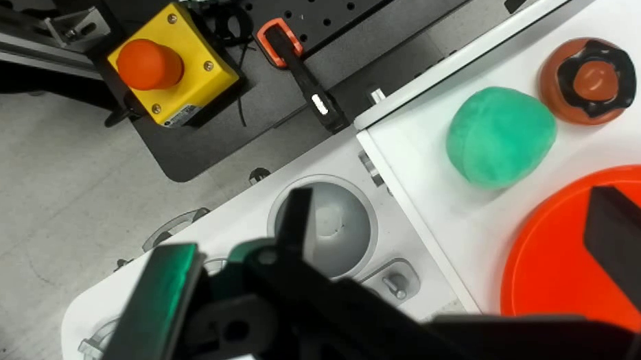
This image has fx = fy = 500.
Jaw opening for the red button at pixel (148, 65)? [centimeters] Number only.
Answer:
4.1
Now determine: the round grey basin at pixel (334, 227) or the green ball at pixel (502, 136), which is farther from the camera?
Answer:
round grey basin
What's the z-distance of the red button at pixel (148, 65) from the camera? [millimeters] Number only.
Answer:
367
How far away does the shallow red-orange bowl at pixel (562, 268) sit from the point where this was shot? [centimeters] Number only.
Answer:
35.4
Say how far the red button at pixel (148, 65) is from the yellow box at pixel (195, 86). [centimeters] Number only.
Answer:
4.9
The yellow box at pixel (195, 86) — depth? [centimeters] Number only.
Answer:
41.1
